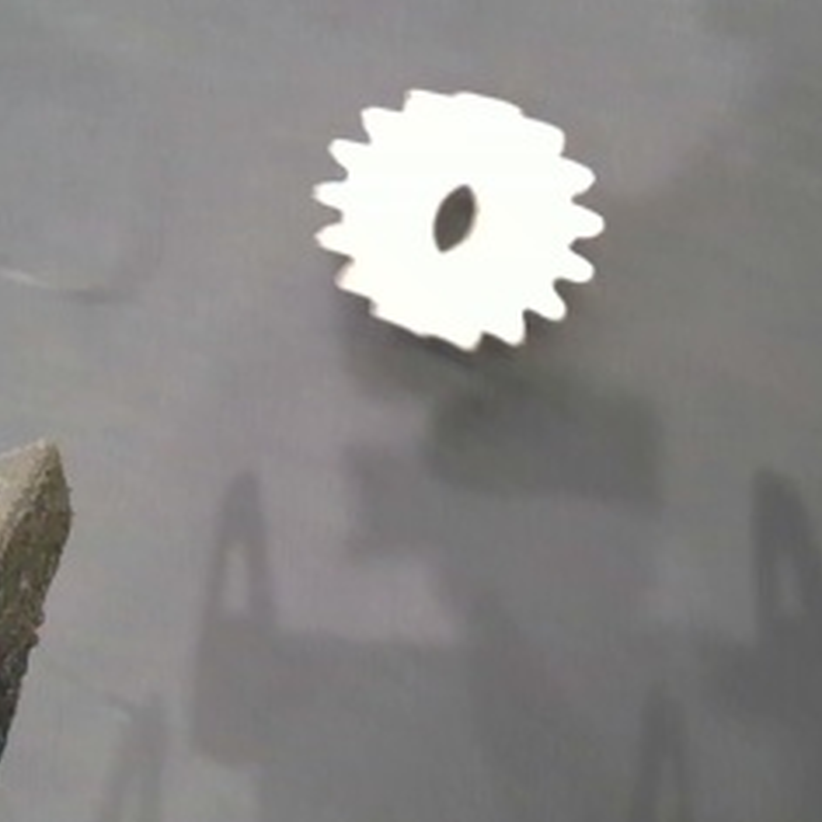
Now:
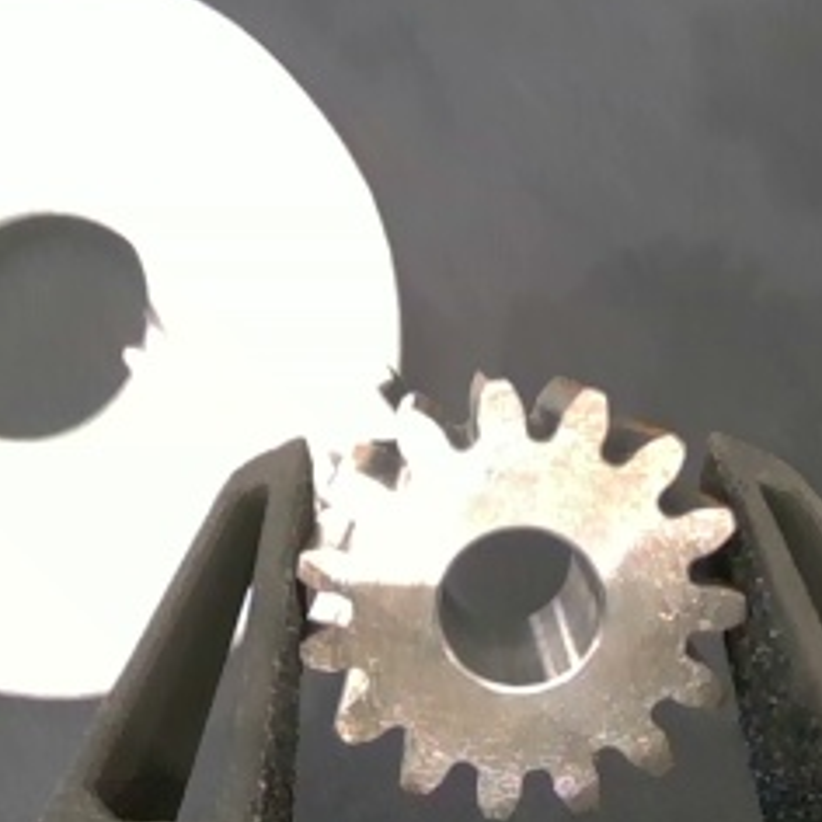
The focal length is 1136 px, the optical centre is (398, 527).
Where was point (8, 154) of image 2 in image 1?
out of view
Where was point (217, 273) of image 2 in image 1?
out of view
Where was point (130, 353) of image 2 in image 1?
out of view
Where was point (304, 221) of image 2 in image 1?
out of view
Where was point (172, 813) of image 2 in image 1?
on the gripper
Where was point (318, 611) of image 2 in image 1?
on the gripper
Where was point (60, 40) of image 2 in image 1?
out of view
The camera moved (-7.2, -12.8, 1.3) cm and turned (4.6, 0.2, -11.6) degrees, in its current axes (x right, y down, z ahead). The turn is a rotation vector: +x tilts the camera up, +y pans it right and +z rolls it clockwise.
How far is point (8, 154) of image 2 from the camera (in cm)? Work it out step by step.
In image 1: out of view, so can't triangulate
Depth by eye ~ 21.9 cm
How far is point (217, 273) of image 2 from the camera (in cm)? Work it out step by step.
In image 1: out of view, so can't triangulate
Depth by eye ~ 21.8 cm
